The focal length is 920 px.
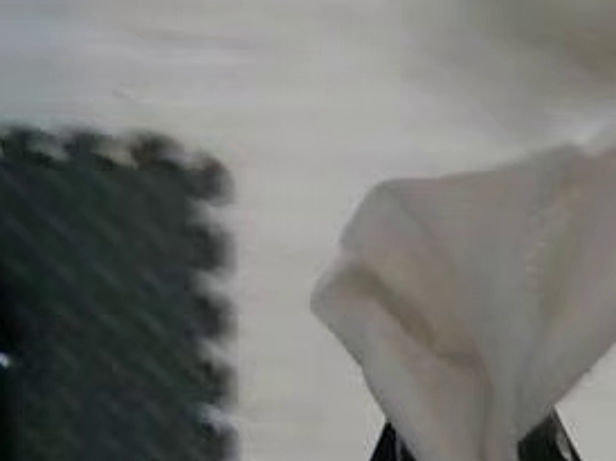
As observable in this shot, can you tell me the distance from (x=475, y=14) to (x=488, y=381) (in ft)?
1.624

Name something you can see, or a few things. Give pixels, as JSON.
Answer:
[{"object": "white rag", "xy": [502, 291]}]

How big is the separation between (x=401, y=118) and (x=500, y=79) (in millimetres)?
66

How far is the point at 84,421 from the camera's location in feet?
2.369

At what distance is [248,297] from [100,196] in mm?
129

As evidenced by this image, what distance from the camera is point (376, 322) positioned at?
87 mm

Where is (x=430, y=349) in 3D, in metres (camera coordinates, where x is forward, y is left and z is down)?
(0.088, -0.012, 0.012)

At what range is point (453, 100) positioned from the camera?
0.562 m

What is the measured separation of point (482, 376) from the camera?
0.086m

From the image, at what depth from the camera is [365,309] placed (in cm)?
8.8

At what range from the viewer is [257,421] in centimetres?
68.0

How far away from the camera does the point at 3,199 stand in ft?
2.335

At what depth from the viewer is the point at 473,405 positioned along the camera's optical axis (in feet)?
0.270

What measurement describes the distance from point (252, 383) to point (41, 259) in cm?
18.3

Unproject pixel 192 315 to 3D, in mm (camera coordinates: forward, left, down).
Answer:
(677, 82, 62)
